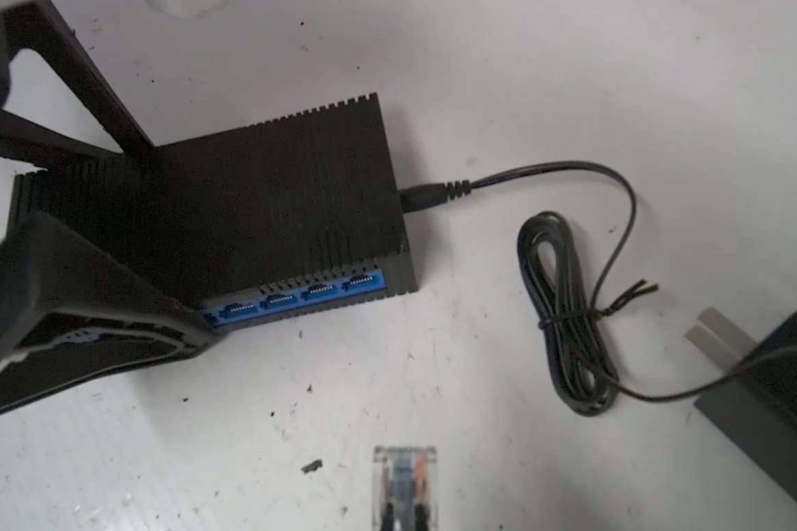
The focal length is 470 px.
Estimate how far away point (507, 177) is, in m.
0.183
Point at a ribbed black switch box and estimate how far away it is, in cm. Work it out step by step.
Pixel: (256, 220)
Endpoints: (190, 140), (231, 328)
Size in pixels = sqrt((231 - 190)^2 + (328 - 140)^2) = 192 px
Physical size ≈ 6.8 cm
Distance from the camera = focal length * physical size / size in pixels = 470 * 6.8 / 192 = 16.6 cm
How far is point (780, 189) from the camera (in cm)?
17.5
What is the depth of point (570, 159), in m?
0.188
